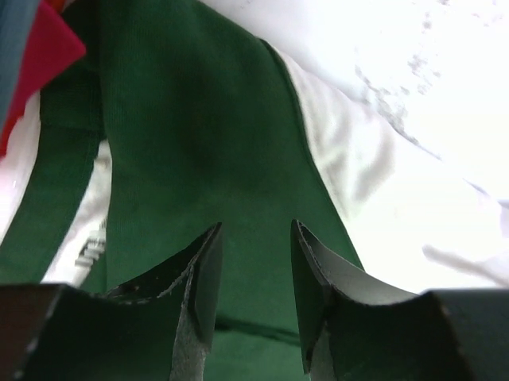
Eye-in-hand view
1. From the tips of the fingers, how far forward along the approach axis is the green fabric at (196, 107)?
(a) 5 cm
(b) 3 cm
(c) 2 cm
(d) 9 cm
(b) 3 cm
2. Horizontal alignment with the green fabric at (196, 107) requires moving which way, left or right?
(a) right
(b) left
(b) left
